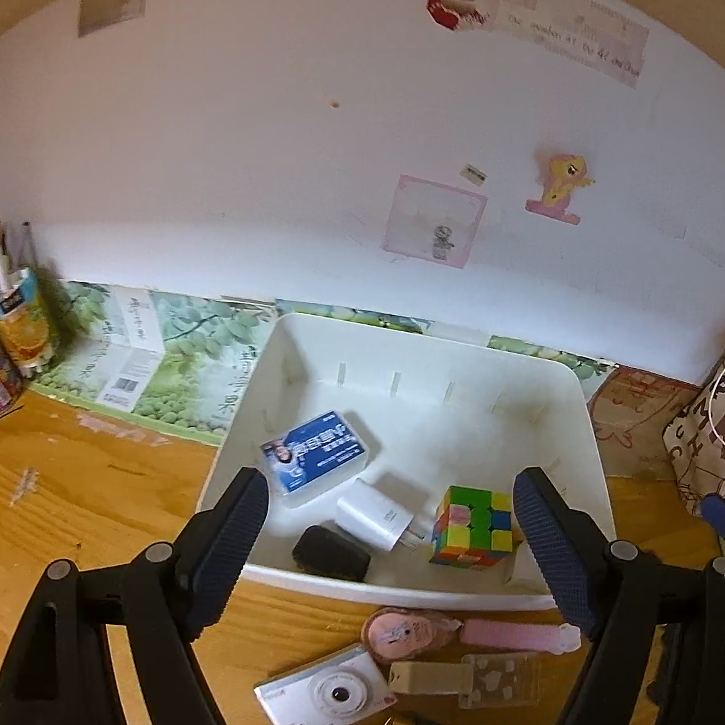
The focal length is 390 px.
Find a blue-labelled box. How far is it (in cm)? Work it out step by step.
Pixel: (317, 457)
Edge pixels: (296, 426), (330, 489)
Size in the image = √((330 − 296)² + (489 − 426)²) = 72 px
Real size ≈ 6.3 cm
Distance from the camera = focal length × real size / size in the image = 390 × 6.3 / 72 = 34.1 cm
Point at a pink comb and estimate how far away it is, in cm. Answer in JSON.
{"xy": [518, 634], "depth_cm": 24.0}
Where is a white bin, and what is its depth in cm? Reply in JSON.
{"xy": [590, 448], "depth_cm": 30.8}
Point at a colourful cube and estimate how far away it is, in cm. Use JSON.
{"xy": [474, 526], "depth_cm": 27.2}
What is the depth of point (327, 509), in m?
0.320
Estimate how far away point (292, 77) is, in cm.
21.1
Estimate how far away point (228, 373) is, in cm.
40.6
